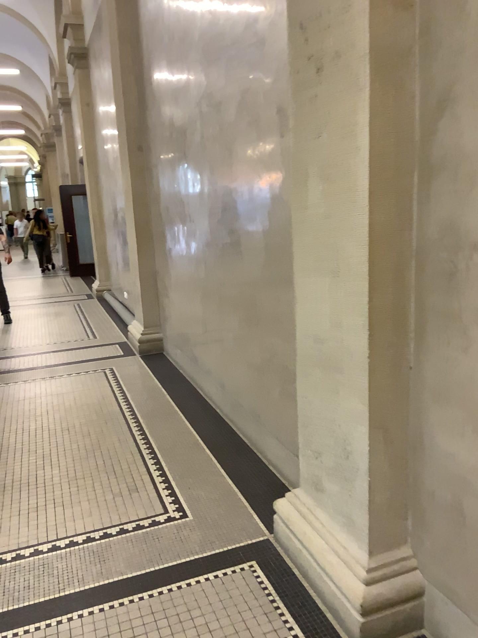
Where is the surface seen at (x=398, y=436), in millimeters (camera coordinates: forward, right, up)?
(1875, 558, -419)

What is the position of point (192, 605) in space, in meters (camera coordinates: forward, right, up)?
(2.10, -0.19, -1.14)

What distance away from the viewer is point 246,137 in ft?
9.69

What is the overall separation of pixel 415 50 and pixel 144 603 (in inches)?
87.2

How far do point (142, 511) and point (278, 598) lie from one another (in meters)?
0.95

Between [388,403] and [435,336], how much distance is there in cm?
30

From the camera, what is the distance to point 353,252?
1.76m

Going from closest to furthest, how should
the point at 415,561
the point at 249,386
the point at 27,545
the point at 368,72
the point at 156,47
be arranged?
the point at 368,72, the point at 415,561, the point at 27,545, the point at 249,386, the point at 156,47

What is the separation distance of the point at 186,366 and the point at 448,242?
3.55m

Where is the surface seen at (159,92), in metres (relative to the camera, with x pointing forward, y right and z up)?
(4.54, -0.69, 1.92)

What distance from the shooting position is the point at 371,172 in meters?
1.65

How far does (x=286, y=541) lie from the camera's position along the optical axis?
236 centimetres

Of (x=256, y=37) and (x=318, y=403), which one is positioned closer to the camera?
(x=318, y=403)

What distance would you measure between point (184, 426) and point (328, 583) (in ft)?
6.47

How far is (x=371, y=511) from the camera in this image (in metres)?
1.88

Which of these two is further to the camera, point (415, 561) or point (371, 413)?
point (415, 561)

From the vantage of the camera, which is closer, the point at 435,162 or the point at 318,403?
the point at 435,162

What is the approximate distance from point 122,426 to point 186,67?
264 cm

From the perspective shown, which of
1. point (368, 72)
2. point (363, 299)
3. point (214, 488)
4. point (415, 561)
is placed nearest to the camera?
point (368, 72)

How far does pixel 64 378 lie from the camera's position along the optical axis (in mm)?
4973

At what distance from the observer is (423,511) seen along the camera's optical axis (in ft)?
6.13

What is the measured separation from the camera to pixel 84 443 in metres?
3.60

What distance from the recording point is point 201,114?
3631mm
